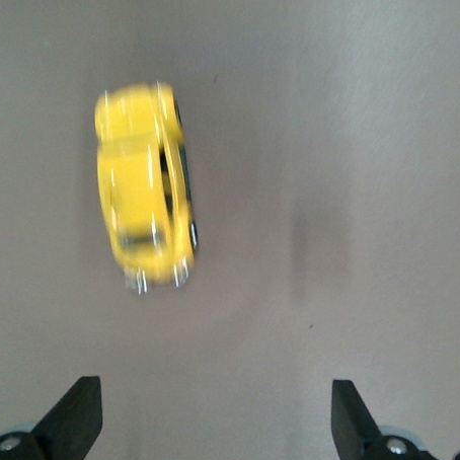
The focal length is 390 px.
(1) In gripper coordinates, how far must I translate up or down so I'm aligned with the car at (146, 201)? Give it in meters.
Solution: 0.077 m up
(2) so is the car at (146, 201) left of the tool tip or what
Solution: yes
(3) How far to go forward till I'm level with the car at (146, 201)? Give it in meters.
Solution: 0.033 m
